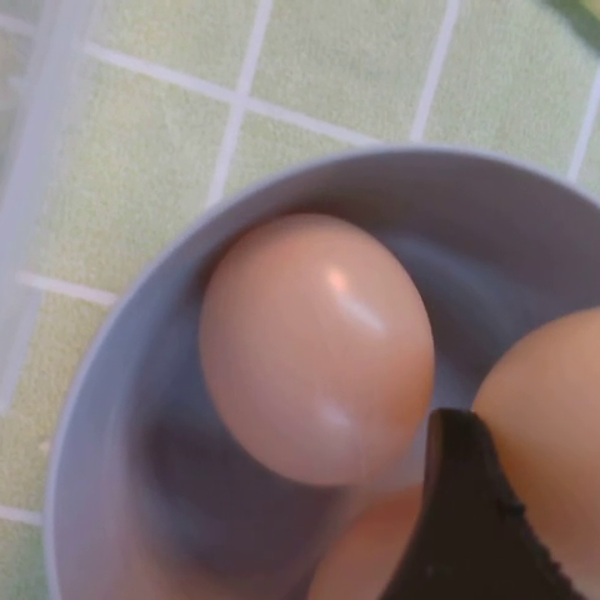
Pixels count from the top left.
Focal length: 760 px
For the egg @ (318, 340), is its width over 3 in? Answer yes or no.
No
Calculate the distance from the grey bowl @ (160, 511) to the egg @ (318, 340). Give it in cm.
6.0
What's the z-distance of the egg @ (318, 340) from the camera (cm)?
13.3
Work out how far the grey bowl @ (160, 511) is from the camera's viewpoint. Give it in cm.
16.4
